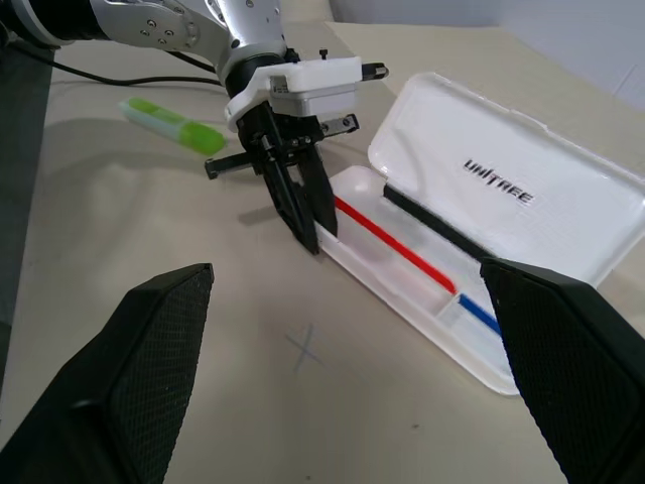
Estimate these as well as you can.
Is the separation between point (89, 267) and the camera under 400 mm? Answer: yes
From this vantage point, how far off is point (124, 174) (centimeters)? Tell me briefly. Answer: The z-distance from the camera to point (124, 174) is 32.0 cm.
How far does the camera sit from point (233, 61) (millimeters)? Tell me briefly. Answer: Along the camera's viewing axis, point (233, 61) is 265 mm out.
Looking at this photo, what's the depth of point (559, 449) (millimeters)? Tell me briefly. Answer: From the viewpoint of this photo, point (559, 449) is 70 mm away.
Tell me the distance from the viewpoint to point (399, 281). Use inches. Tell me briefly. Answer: Along the camera's viewing axis, point (399, 281) is 10.8 in out.
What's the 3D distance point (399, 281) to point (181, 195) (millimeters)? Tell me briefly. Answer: A straight line from point (399, 281) to point (181, 195) would be 179 mm long.
